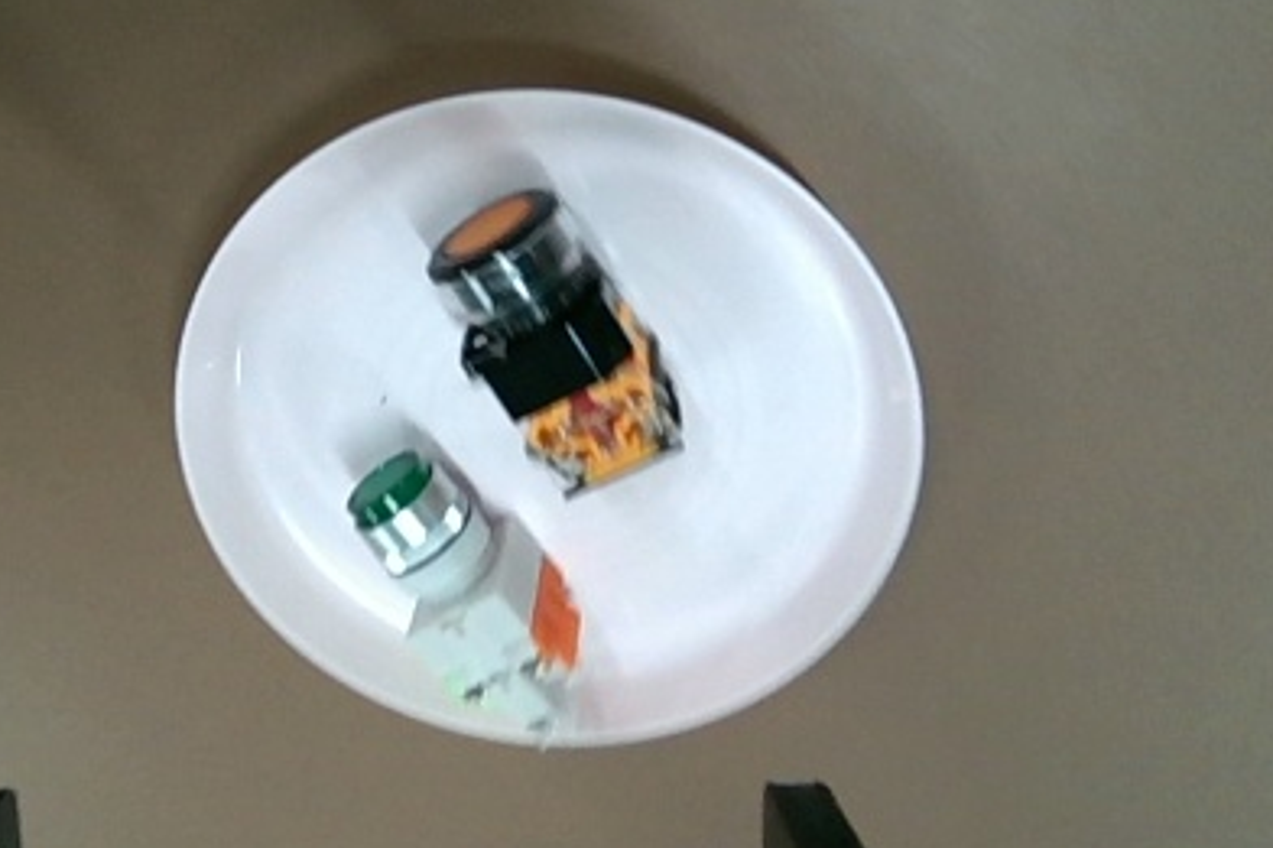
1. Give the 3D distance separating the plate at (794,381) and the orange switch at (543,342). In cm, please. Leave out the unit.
6.7
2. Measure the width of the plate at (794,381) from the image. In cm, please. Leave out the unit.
18.6
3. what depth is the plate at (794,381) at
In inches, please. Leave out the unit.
12.1
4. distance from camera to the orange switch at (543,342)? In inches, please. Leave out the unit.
11.2
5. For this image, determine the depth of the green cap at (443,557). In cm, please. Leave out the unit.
31.5
